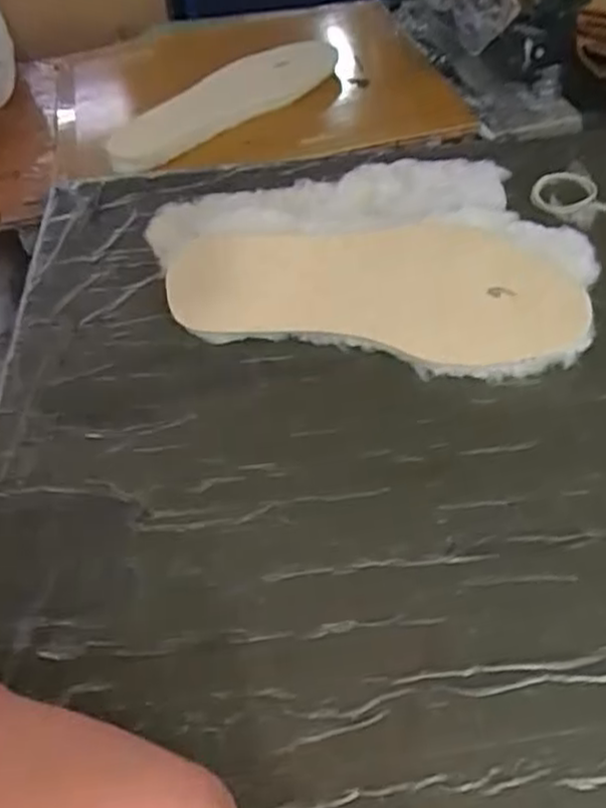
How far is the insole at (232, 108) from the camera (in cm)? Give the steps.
Edge pixels: (108, 158), (335, 49)
True span: about 26.1 cm
Span in the image = sqrt((335 - 108)^2 + (158 - 49)^2) = 252 px
Focal length: about 730 px
Distance = focal length * true span / span in the image = 730 * 26.1 / 252 = 75.6 cm
